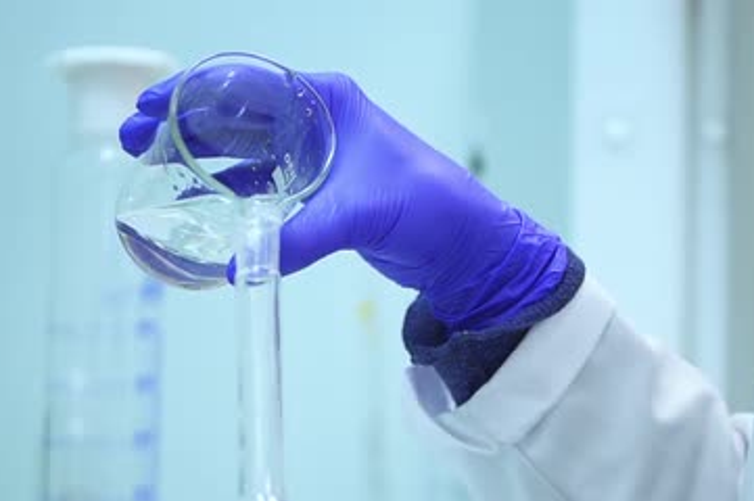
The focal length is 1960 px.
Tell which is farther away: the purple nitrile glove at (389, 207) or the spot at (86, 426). the spot at (86, 426)
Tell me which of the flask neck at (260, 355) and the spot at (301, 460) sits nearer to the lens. the flask neck at (260, 355)
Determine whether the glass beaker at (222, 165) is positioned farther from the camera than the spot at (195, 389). no
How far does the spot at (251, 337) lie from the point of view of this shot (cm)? 70.3 centimetres
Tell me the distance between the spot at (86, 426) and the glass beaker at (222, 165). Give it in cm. 26.2 centimetres
